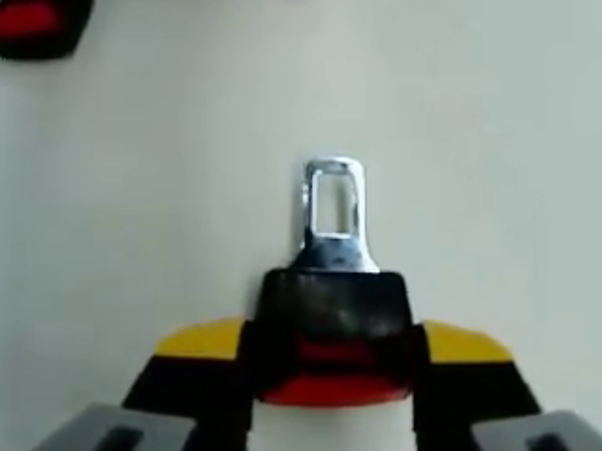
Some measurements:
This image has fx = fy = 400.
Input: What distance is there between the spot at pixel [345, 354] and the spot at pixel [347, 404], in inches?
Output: 0.8 inches
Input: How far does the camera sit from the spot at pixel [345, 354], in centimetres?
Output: 11.4 centimetres
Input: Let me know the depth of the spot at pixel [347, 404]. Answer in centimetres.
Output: 11.7 centimetres
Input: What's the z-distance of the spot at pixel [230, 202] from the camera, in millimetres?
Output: 151 millimetres
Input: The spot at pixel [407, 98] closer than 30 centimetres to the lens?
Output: yep
